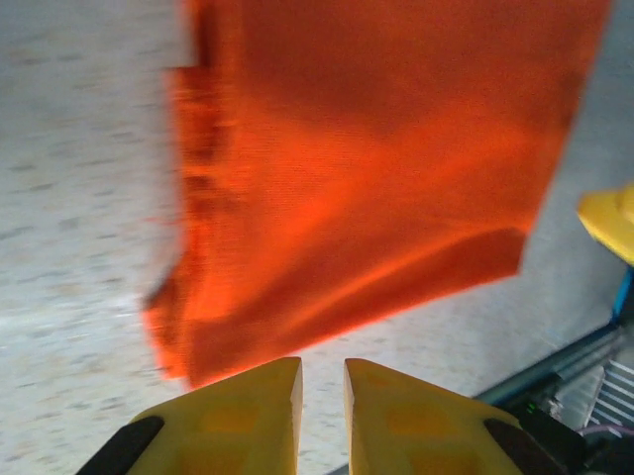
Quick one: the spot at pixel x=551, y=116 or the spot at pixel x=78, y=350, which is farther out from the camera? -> The spot at pixel x=551, y=116
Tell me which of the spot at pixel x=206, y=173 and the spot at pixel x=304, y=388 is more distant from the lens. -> The spot at pixel x=304, y=388
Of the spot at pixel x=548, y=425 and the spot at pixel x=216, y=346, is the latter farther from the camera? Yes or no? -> No
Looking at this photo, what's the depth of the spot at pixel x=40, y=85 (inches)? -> 4.6 inches
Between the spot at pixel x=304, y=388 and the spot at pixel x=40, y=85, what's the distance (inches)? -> 7.4 inches
